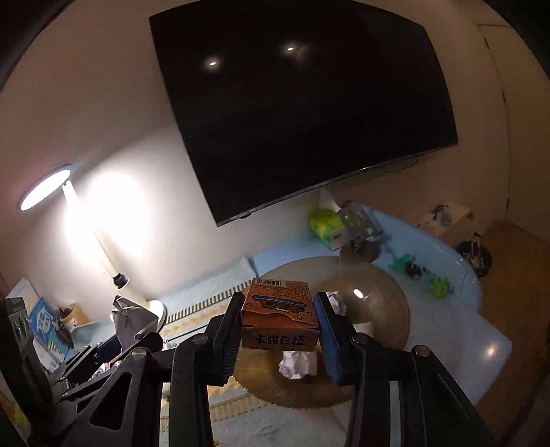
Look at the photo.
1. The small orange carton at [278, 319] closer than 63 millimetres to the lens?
No
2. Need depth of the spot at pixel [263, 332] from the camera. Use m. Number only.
0.098
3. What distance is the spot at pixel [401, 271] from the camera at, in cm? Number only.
35.9
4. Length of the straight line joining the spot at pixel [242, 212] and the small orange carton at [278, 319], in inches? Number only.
13.2
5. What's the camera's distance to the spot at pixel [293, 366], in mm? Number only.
239
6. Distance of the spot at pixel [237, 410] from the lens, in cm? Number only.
23.1
